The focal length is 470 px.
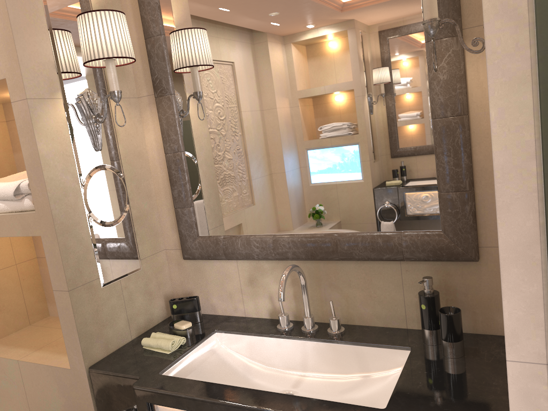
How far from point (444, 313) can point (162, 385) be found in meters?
0.88

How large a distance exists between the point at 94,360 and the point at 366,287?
0.99 meters

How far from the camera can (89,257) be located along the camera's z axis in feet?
5.50

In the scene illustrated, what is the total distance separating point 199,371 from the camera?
5.42 feet

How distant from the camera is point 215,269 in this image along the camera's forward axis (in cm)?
193

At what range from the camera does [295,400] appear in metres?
1.27

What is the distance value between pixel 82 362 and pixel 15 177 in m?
0.76

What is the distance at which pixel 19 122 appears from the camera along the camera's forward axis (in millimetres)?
1537

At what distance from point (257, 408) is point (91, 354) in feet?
2.36

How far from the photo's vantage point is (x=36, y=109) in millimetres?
1524

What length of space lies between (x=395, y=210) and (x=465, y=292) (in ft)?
1.10

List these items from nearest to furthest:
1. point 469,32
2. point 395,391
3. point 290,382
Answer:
point 395,391 → point 469,32 → point 290,382

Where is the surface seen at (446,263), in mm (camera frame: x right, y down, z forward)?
(543, 182, 1498)

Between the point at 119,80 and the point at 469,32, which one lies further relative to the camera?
the point at 119,80

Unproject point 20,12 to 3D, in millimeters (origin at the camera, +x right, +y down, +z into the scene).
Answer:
(-797, -609, 1493)

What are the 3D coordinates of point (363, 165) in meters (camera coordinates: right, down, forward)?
(0.29, -0.13, 1.54)

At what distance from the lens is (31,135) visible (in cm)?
152

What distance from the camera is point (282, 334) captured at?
1.69 m

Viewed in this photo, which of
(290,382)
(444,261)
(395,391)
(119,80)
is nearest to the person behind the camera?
(395,391)

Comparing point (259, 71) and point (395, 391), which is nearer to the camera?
point (395, 391)

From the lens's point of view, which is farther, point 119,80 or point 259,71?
point 119,80

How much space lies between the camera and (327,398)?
4.81 feet

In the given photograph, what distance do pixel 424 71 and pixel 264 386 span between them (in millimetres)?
1125
